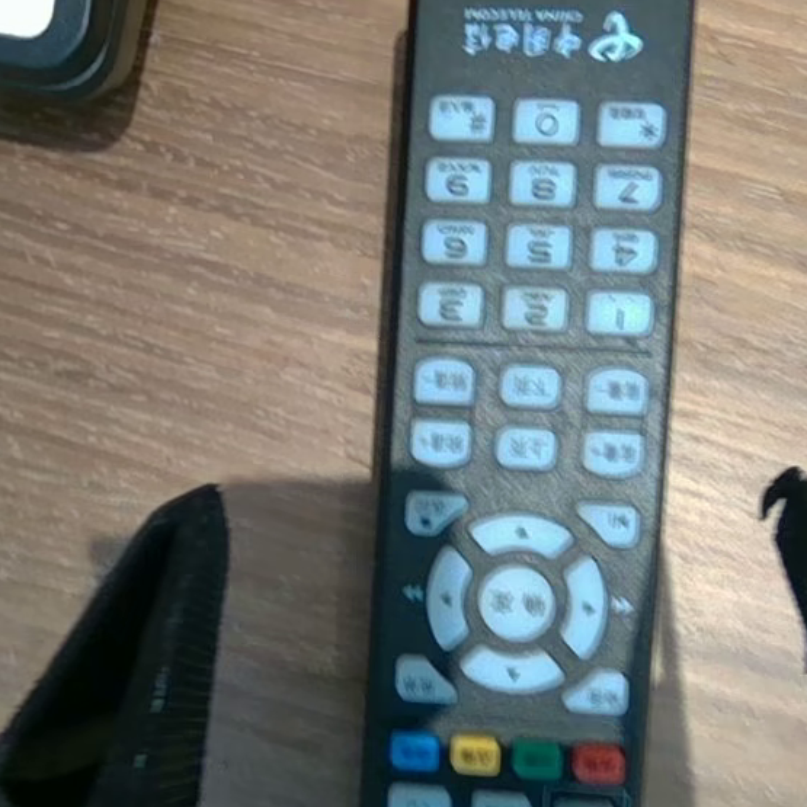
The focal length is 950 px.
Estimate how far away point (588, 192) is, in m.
0.157
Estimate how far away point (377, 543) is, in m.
0.161
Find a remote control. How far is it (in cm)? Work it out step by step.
Pixel: (537, 227)
Edge pixels: (380, 485), (660, 502)
Size in pixels = sqrt((660 - 380)^2 + (502 - 485)^2) = 281 px
Actual size ≈ 4.6 cm
Distance = focal length * actual size / size in pixels = 950 * 4.6 / 281 = 15.6 cm
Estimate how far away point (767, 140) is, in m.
0.176
